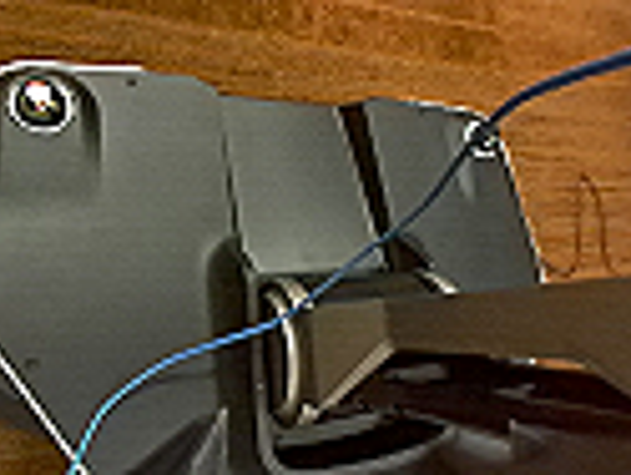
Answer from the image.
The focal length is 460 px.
1. What's the camera depth reading for the spot at pixel (x=527, y=270)?
Approximately 64.7 cm
2. Can you estimate how far the spot at pixel (x=239, y=53) is from the spot at pixel (x=527, y=270)?
Approximately 59.3 cm
3. The spot at pixel (x=58, y=27) is it farther from camera than the spot at pixel (x=214, y=234)? (Y/N)
Y
4. The spot at pixel (x=239, y=53) and the spot at pixel (x=265, y=386): which one is nearer to the camera?
The spot at pixel (x=265, y=386)
5. Of the spot at pixel (x=259, y=442) and the spot at pixel (x=446, y=83), which sits deeper in the scene?
The spot at pixel (x=446, y=83)
